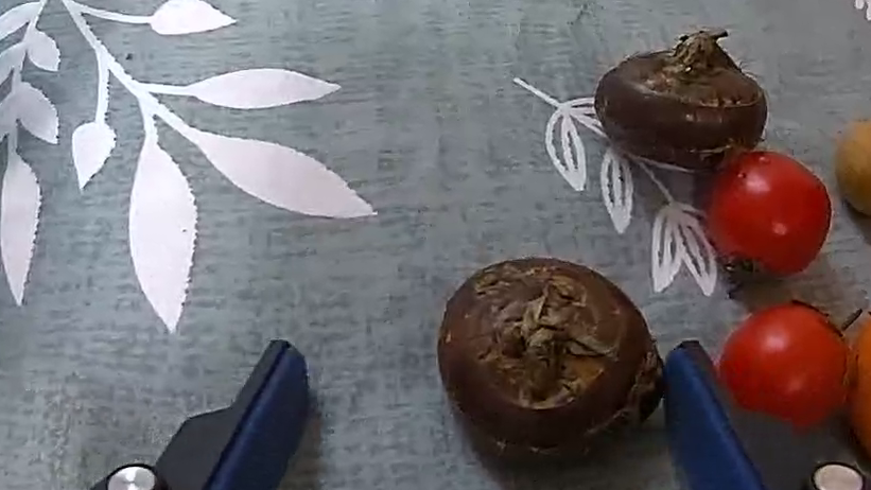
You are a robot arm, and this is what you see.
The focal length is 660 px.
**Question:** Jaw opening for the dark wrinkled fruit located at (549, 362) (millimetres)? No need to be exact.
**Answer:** ~37 mm

